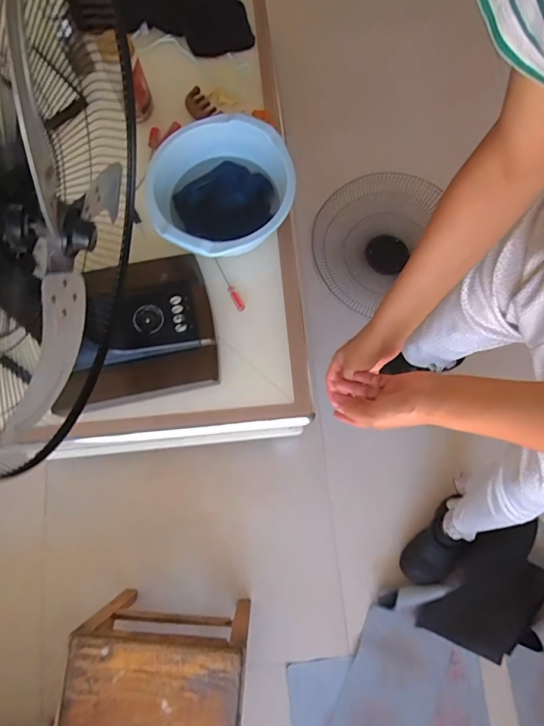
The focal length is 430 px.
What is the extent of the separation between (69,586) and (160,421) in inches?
26.49

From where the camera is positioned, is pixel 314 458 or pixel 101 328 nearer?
pixel 101 328

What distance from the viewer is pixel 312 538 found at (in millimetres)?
1239

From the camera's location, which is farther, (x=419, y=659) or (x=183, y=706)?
(x=419, y=659)

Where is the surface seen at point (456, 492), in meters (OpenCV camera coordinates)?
(0.498, 0.351, 1.154)

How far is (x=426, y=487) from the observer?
1213mm

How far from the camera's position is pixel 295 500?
50.22 inches

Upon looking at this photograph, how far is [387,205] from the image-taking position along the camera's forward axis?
1.354m

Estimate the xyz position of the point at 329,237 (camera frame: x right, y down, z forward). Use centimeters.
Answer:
(17.9, -39.3, 133.6)

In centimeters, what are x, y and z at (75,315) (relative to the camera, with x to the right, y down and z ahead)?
(-21.8, -5.3, 47.2)

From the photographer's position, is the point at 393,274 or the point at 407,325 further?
the point at 393,274

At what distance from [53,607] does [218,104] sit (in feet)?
4.303

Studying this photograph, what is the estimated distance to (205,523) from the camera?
1242mm

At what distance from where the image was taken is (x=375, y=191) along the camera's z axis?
53.14 inches

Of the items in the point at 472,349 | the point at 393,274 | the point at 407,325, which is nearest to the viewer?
the point at 407,325

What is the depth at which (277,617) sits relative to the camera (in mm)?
1152

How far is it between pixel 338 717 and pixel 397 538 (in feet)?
1.509

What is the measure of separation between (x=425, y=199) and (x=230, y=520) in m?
1.158

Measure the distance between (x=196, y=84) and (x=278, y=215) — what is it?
430 millimetres

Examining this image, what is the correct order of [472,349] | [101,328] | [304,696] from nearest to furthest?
1. [101,328]
2. [472,349]
3. [304,696]

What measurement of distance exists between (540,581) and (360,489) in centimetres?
50.5

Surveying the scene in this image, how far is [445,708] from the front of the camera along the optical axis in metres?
1.076

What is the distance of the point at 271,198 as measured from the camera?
2.867 ft
